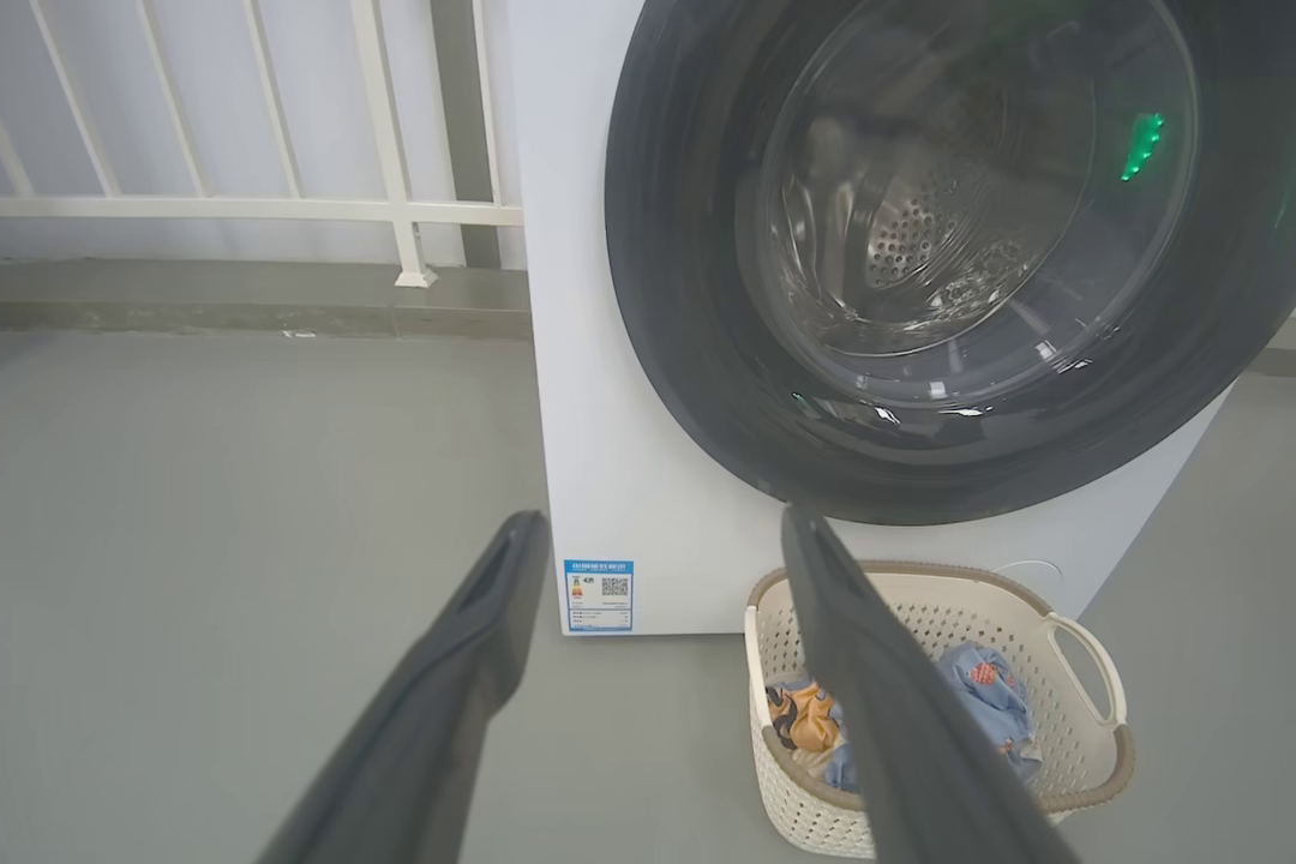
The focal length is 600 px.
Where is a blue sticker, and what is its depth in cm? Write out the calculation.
Location: (599, 580)
Edges: (565, 595), (631, 595)
Size in the image = 631 - 565 = 66 px
Physical size ≈ 6.2 cm
Distance from the camera = focal length * physical size / size in the image = 600 * 6.2 / 66 = 56.4 cm
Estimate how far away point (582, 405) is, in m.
0.448
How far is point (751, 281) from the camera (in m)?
0.412
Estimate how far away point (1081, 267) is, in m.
0.447
